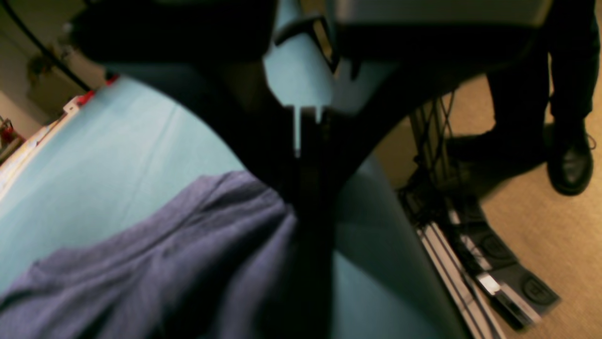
Give me the range from the camera to the spot at pixel 167,223. In centimeters, please. Answer: Estimated at 15.3 cm.
From this vantage point, how far off is the spot at pixel 53,231, in centimeters? Answer: Roughly 23.3 cm from the viewpoint.
Q: distance between the spot at pixel 347,217 and the spot at pixel 377,283, in centimeters? Answer: About 3.1 cm.
Which one is farther, camera-wise: the spot at pixel 40,224 or the spot at pixel 487,195? Answer: The spot at pixel 487,195 sits farther back.
If I'm looking through this camera, how far away is the spot at pixel 347,217, in centimeters? Answer: It's roughly 11.7 cm from the lens.
From the camera's viewpoint, is the spot at pixel 377,283 closer in than the spot at pixel 33,127? Answer: yep
